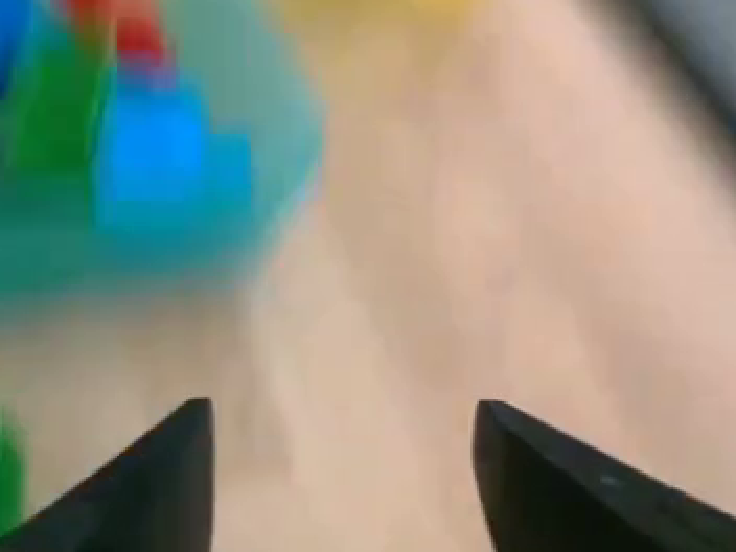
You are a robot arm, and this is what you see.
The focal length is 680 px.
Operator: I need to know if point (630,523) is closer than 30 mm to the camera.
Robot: no
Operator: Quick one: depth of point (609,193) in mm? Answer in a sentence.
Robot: That's 357 mm.
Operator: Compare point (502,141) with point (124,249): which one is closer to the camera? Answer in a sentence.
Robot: Point (124,249) sits closer.
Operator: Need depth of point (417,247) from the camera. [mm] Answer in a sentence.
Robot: It's roughly 299 mm from the lens.
